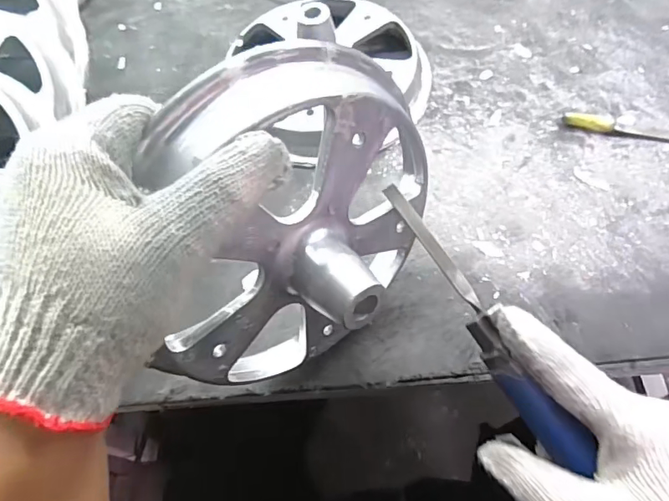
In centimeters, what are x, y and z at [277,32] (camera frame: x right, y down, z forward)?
(-5.8, -22.0, 51.9)

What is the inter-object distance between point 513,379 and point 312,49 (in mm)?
207

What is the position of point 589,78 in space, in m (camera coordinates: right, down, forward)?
(0.247, -0.166, 0.488)

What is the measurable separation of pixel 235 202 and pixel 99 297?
0.063 m

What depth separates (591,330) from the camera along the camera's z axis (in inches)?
14.50

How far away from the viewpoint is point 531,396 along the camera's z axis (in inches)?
10.89

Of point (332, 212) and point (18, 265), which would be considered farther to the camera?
point (332, 212)

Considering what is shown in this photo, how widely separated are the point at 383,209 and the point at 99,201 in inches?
6.66

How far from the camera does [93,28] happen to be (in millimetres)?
600

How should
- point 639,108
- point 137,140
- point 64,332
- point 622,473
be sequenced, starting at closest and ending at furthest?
point 64,332
point 137,140
point 622,473
point 639,108

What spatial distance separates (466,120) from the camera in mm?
479

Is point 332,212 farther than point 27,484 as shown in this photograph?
Yes

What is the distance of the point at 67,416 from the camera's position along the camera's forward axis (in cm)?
19.2

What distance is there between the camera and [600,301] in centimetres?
37.9

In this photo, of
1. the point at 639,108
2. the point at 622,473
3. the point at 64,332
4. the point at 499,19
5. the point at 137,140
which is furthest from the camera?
the point at 499,19

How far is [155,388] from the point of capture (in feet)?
1.241

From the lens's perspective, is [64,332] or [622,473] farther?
[622,473]

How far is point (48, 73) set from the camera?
0.456m

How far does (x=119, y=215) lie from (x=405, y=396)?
2.848 feet

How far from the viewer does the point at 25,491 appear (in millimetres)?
198

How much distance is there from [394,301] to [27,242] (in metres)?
0.268

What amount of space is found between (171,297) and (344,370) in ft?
0.648

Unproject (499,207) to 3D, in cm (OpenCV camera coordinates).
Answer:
(14.1, -3.6, 42.8)
